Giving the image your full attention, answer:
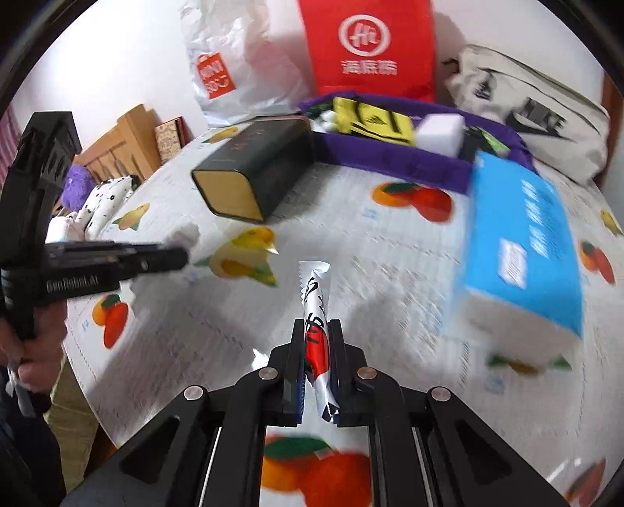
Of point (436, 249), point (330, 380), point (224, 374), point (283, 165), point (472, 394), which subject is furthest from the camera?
point (283, 165)

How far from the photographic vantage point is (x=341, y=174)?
252 mm

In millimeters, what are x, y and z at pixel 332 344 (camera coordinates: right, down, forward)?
(6, 31, 92)

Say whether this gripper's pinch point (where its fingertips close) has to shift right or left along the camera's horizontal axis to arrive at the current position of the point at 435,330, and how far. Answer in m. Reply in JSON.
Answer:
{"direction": "right", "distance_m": 0.075}

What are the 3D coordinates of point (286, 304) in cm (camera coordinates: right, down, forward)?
(-2.1, 2.7, 16.7)

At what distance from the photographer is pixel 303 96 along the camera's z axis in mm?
401

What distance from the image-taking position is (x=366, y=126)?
0.819 ft

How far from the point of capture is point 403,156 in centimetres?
21.6

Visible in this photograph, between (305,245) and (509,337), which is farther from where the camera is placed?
(305,245)

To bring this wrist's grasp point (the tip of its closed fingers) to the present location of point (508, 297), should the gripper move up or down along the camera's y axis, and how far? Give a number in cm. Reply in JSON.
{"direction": "up", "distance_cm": 2.1}

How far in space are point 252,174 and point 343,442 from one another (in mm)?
201

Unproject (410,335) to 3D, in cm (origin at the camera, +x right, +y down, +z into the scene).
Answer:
(5.9, 4.5, 14.0)

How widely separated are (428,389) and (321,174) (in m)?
0.23

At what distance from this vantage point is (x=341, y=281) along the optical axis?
0.17 m

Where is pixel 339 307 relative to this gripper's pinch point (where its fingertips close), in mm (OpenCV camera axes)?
(14, -8, 31)

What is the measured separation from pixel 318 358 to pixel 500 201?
14.9cm

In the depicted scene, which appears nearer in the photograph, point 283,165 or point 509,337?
point 509,337

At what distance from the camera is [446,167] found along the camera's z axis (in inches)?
7.85

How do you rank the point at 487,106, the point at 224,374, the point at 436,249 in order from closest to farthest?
the point at 224,374, the point at 436,249, the point at 487,106

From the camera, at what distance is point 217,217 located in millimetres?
244

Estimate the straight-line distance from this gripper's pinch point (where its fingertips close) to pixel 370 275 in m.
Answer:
0.07

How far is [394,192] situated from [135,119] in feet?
3.13

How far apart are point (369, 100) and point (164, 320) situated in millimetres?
446

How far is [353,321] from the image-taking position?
15.2cm

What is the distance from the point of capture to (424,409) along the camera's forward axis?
6.2cm

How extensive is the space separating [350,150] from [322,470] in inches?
11.17
